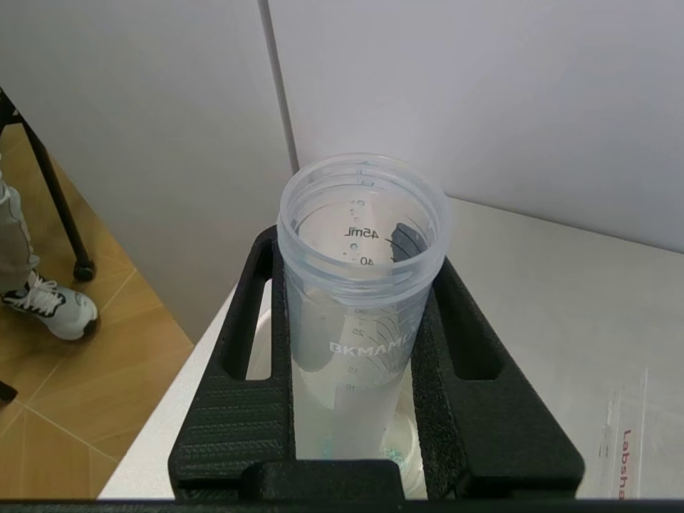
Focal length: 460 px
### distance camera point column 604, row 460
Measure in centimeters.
21.6 cm

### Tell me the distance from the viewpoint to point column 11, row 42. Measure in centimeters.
42.2 cm

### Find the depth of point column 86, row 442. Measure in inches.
40.7 in

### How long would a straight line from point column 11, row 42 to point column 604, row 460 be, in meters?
0.575 m

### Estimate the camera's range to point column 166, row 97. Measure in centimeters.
37.9 cm

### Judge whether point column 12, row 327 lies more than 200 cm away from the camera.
no

